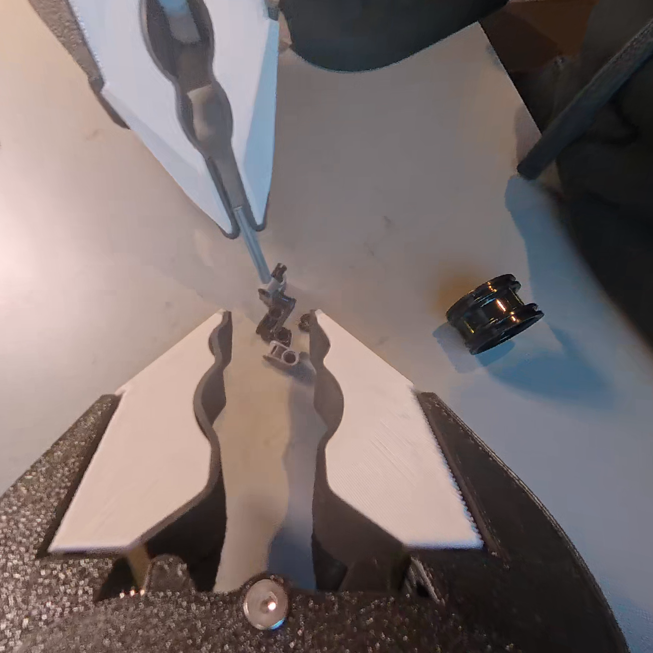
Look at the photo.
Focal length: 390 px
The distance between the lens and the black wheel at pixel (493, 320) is 164 mm.
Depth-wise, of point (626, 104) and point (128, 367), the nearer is point (128, 367).
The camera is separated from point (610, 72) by 176 mm.
